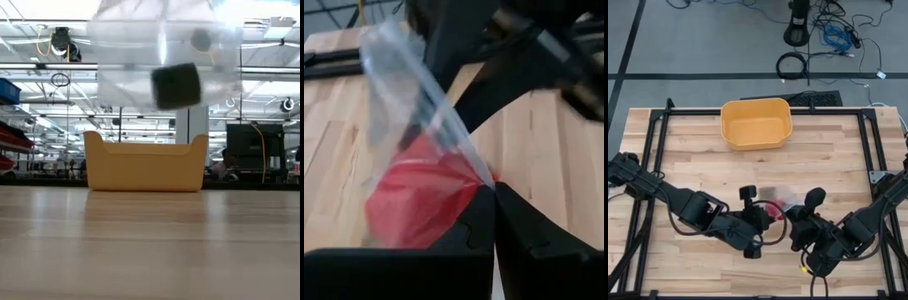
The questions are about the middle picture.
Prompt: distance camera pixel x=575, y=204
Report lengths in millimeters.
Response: ~361 mm

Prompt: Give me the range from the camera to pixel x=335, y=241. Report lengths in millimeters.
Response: ~417 mm

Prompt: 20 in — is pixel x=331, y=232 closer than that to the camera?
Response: yes

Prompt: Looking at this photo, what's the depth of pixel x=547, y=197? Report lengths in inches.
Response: ~14.8 in

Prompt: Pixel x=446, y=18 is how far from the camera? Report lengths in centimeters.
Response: ~11.0 cm

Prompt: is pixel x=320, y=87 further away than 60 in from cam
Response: no

